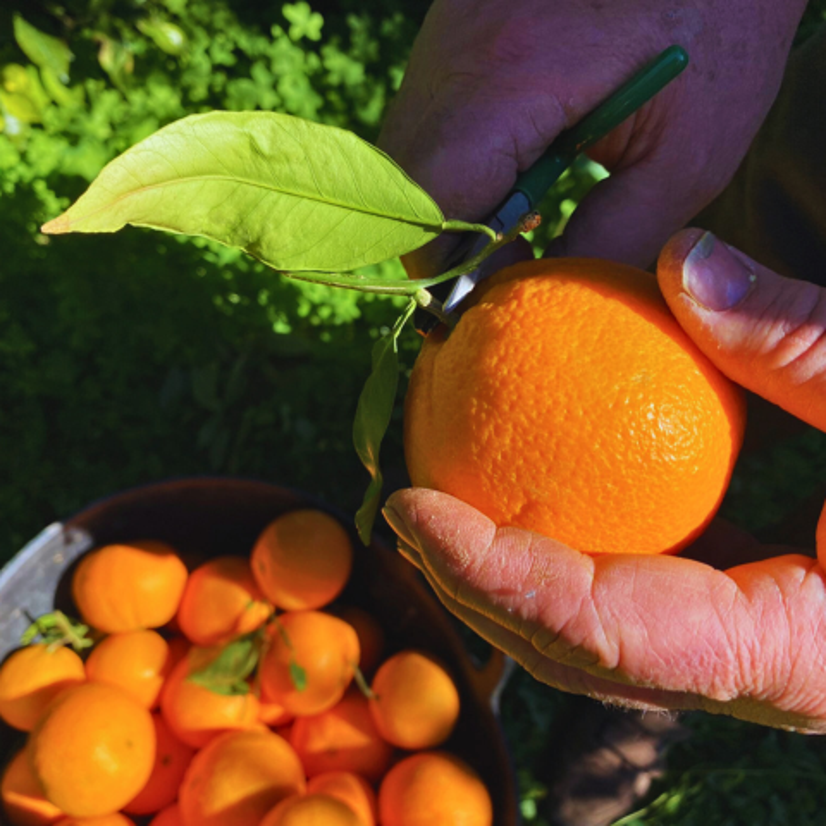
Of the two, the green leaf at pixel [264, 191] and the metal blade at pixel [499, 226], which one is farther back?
I think the metal blade.
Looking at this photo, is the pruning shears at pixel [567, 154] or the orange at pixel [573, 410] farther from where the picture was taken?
It's the pruning shears.
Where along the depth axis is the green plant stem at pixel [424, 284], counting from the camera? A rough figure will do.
The depth is 28 cm.
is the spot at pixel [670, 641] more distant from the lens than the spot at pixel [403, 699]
Nope.
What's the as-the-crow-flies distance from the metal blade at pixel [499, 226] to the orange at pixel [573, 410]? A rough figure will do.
The distance is about 7 cm.
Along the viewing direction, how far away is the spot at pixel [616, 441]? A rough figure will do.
Close to 27 cm.
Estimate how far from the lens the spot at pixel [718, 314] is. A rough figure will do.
Roughly 28 cm from the viewpoint.
